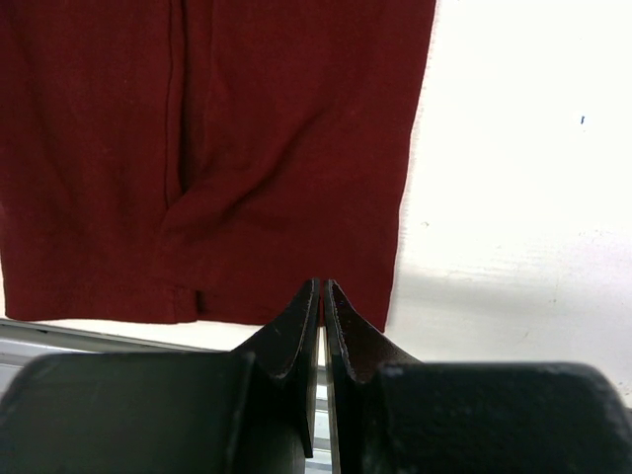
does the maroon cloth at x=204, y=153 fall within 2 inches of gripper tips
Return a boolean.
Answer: False
